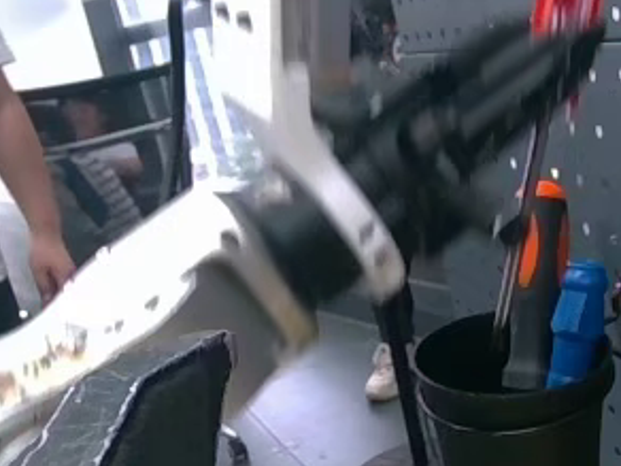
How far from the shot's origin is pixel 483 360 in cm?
36.6

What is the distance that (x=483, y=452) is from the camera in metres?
0.324

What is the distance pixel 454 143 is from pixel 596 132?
0.115 m

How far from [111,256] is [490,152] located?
12.8 cm

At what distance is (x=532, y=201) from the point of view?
33.6 cm

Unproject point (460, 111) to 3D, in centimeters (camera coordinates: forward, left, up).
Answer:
(27.8, -5.0, 4.1)

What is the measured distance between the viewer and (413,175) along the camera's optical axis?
272 mm

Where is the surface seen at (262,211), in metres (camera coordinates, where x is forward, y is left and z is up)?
(0.260, 0.014, 0.006)

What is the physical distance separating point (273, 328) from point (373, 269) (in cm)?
3.5

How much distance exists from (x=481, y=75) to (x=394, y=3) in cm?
32.5

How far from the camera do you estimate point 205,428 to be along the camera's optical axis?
0.097 meters

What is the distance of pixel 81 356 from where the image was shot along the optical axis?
25.7 cm

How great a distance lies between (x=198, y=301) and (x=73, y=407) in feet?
0.546

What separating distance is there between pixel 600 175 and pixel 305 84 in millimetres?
175

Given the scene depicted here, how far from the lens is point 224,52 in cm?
26.4

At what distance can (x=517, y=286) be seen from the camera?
0.347 meters

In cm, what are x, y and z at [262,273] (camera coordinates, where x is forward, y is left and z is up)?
(25.4, 1.4, -1.2)

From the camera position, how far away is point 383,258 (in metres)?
0.261
